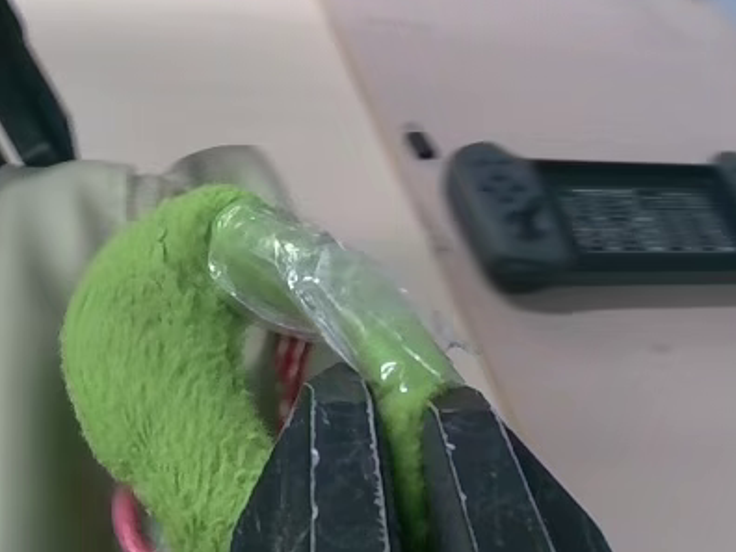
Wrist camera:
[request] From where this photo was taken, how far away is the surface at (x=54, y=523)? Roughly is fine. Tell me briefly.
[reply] The surface at (x=54, y=523) is at a depth of 4 inches.
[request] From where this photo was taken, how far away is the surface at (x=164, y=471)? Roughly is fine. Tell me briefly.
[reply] The surface at (x=164, y=471) is at a depth of 4 inches.
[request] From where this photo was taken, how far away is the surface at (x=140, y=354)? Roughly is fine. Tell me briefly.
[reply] The surface at (x=140, y=354) is at a depth of 4 inches.
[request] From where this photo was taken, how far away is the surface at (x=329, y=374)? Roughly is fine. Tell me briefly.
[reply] The surface at (x=329, y=374) is at a depth of 4 inches.
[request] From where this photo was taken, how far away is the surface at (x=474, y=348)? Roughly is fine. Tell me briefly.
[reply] The surface at (x=474, y=348) is at a depth of 14 inches.
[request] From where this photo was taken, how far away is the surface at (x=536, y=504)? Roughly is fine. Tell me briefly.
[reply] The surface at (x=536, y=504) is at a depth of 3 inches.
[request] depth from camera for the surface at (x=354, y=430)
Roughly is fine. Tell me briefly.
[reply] The surface at (x=354, y=430) is at a depth of 3 inches.
